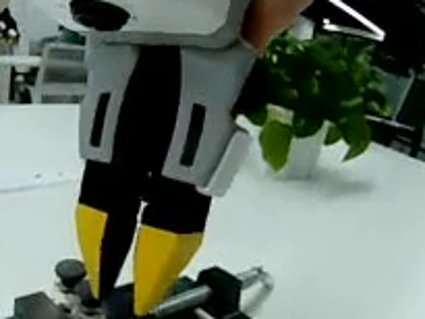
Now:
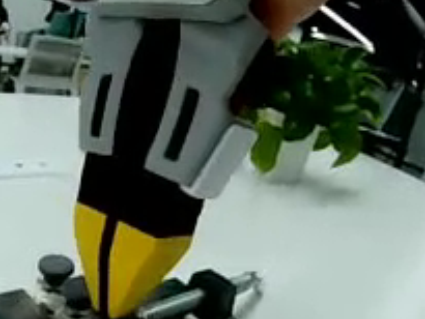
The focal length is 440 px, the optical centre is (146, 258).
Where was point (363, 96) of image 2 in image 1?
[370, 88]
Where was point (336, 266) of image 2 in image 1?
[348, 257]
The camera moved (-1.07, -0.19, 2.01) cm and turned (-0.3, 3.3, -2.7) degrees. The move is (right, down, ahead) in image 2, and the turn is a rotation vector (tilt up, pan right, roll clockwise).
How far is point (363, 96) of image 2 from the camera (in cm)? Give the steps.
In image 1: (370, 88)
Lens distortion: too large to triangulate
Depth by eye ≈ 70.0 cm
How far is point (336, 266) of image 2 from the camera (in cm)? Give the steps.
In image 1: (348, 257)
Lens distortion: too large to triangulate
Depth by eye ≈ 49.1 cm
